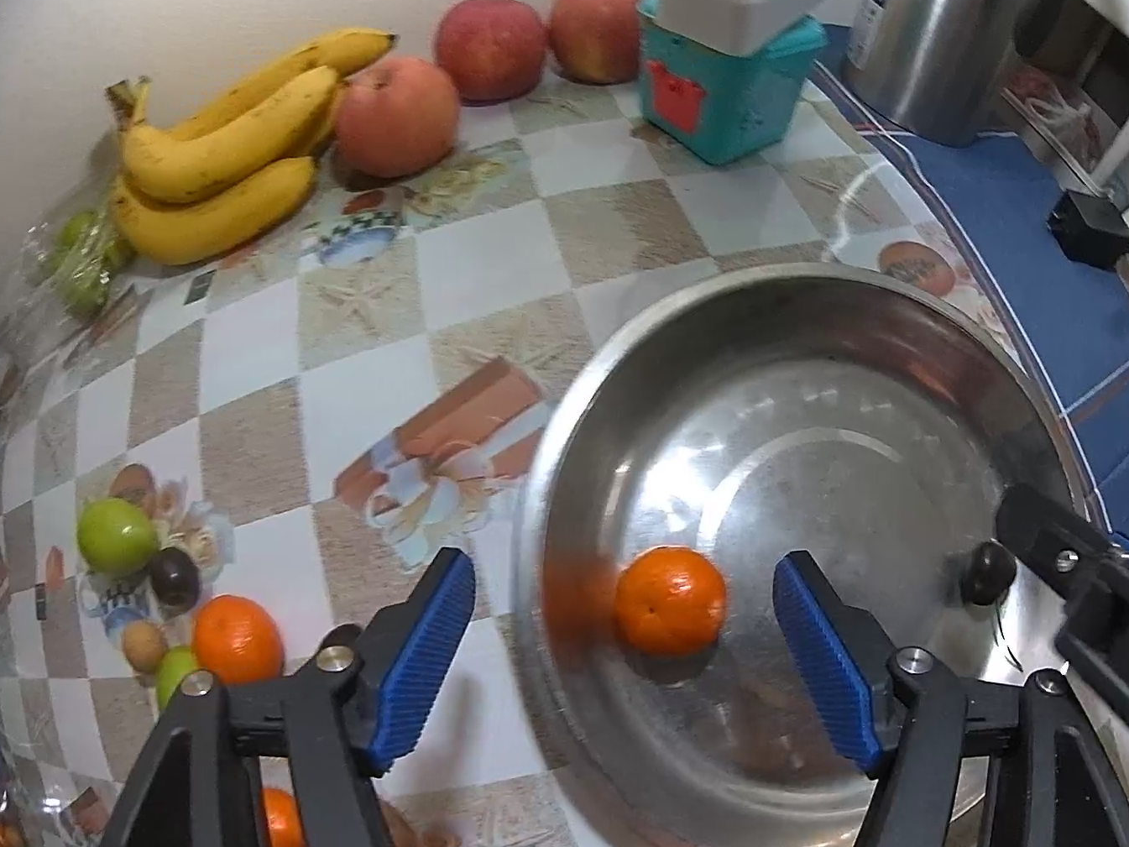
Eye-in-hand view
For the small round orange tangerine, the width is 0.037 metres.
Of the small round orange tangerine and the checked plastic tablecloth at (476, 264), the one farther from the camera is the checked plastic tablecloth.
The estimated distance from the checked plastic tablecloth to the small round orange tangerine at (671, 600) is 0.170 metres.
